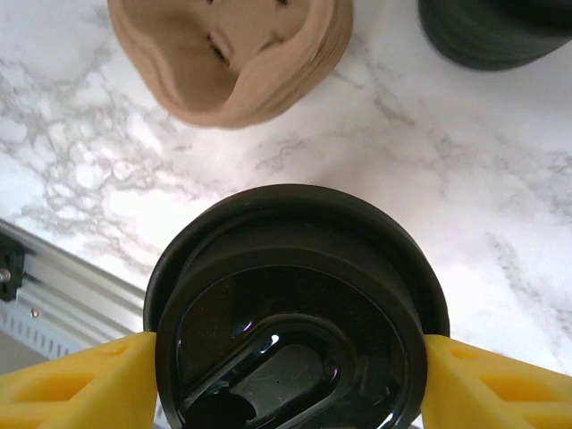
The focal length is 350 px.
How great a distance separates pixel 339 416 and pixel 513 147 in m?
0.195

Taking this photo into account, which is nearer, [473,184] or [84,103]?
[473,184]

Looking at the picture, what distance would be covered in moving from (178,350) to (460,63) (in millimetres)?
210

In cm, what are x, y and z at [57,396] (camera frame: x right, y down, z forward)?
(-4.7, 3.7, 7.2)

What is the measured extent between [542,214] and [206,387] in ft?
0.720

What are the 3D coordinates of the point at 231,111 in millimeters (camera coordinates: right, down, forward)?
(-26, -50, 166)

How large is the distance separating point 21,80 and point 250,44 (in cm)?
24.4

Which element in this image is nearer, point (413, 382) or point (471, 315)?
point (413, 382)

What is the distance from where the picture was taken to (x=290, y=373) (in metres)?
0.088

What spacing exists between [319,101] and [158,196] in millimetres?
153

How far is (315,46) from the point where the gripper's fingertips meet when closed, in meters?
0.122

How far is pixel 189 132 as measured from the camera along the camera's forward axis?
272mm

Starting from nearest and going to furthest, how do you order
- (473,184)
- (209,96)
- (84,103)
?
(209,96) → (473,184) → (84,103)

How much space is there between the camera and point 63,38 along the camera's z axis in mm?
288

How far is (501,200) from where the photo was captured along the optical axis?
217mm

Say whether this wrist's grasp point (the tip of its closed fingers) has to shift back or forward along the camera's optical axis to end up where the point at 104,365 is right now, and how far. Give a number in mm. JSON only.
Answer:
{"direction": "back", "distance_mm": 21}

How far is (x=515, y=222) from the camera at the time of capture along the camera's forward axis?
0.218 meters

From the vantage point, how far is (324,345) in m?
0.085

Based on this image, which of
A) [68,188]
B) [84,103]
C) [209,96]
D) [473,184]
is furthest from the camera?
[68,188]

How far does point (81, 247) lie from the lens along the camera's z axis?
33.3cm

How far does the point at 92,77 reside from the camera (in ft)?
0.942

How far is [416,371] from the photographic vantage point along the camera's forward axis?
0.084 m

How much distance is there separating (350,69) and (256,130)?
77 mm

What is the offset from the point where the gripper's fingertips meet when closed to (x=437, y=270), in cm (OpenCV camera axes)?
(10.3, 0.0, 14.5)

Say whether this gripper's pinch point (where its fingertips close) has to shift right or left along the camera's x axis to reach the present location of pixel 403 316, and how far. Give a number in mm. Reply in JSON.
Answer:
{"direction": "right", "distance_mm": 26}

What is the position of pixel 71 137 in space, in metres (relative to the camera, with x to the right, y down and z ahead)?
(-0.188, -0.071, 0.307)

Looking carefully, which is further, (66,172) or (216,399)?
(66,172)
